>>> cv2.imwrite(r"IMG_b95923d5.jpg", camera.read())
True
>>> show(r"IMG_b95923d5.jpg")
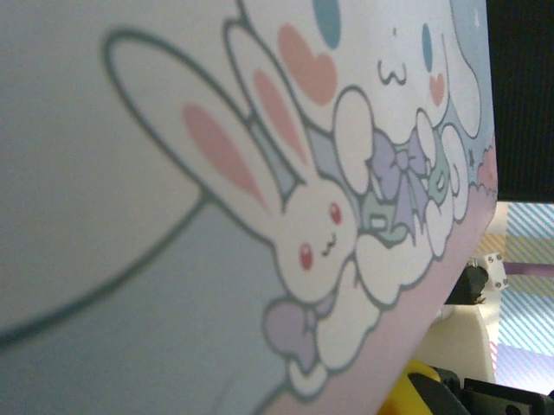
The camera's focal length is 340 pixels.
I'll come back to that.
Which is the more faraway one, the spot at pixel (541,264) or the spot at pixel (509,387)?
spot at pixel (541,264)
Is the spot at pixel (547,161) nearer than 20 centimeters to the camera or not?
No
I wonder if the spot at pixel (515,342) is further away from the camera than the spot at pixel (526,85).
Yes
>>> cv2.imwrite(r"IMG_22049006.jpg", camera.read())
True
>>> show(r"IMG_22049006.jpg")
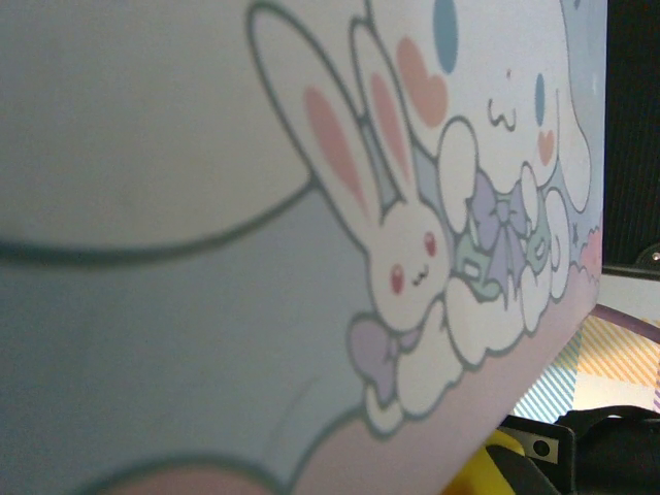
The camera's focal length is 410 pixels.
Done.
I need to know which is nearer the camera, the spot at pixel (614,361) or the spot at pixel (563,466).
spot at pixel (563,466)
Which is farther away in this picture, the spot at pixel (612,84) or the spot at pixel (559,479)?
spot at pixel (612,84)
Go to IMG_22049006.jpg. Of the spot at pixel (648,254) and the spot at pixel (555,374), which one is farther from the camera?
spot at pixel (555,374)
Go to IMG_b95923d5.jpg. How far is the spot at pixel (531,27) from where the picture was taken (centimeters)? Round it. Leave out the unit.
33
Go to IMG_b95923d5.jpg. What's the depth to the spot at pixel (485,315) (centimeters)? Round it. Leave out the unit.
56
